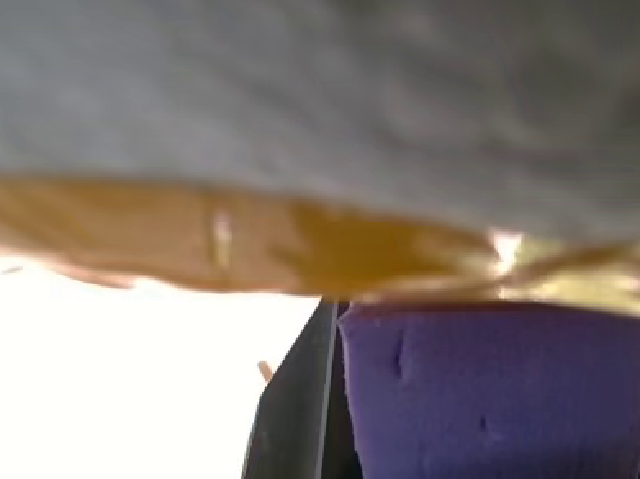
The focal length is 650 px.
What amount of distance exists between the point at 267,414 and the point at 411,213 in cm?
2.7

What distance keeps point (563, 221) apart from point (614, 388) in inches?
0.63

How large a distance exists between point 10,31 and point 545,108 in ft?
0.130

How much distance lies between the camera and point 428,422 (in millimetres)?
57

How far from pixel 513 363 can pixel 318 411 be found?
0.020 meters

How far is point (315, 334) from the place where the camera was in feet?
0.229

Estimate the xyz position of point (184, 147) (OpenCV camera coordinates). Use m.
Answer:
(-0.010, -0.007, 0.051)

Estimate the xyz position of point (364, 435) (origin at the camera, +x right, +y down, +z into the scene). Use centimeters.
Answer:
(0.4, 1.7, 5.8)

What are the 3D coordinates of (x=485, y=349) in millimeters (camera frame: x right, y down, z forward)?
(14, 9, 54)

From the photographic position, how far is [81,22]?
4.7cm

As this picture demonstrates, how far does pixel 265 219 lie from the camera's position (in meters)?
0.052

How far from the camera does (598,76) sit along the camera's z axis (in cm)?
4.1

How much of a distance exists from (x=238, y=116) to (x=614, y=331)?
0.034m

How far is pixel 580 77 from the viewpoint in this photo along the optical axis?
0.137 feet

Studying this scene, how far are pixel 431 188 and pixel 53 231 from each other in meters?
0.033

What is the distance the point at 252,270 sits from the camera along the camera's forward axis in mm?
55

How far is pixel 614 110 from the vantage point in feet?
0.138

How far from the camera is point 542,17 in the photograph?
0.041 metres
